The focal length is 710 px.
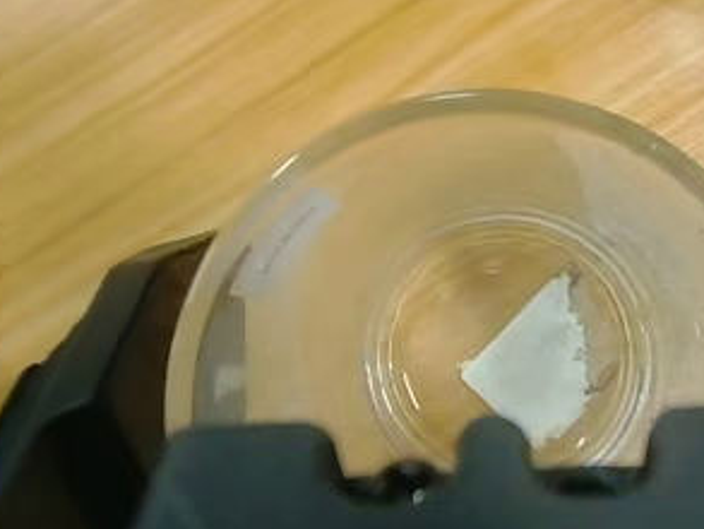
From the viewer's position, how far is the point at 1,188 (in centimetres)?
19.0

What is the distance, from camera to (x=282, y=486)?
0.06 metres

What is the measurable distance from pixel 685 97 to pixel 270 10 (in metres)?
0.10

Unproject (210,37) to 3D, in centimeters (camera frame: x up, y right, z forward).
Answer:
(5.4, -3.3, 17.8)

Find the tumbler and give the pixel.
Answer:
[500,349]

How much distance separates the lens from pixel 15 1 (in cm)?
19.1

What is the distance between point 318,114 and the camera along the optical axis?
0.558 feet

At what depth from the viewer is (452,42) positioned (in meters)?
0.16

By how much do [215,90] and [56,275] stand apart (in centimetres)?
5.8

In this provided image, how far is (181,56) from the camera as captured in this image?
0.589 ft

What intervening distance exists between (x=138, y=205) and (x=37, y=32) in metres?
0.05

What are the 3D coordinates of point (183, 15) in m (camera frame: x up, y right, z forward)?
(0.059, -0.039, 0.180)

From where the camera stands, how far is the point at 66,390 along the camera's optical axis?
91 mm

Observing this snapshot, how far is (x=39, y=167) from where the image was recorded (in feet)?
0.61

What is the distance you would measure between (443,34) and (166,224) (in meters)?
0.08
